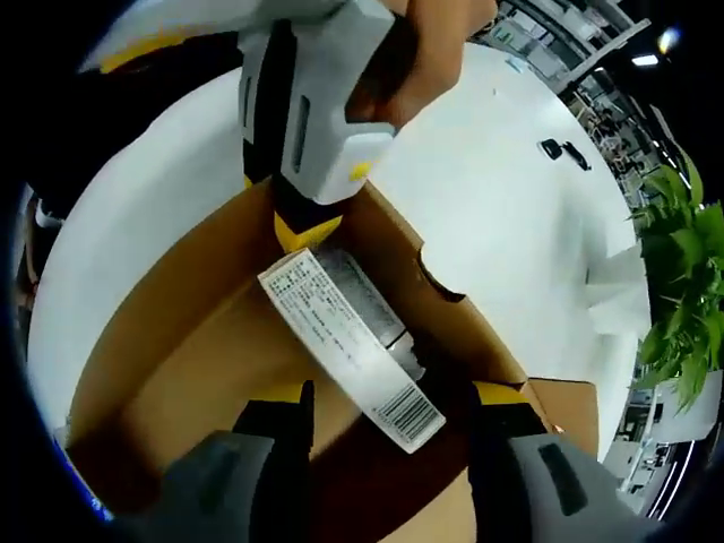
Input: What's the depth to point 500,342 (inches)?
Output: 4.0
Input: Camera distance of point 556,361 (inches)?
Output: 9.5
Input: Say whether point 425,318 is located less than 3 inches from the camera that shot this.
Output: no
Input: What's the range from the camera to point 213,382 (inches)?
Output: 5.2
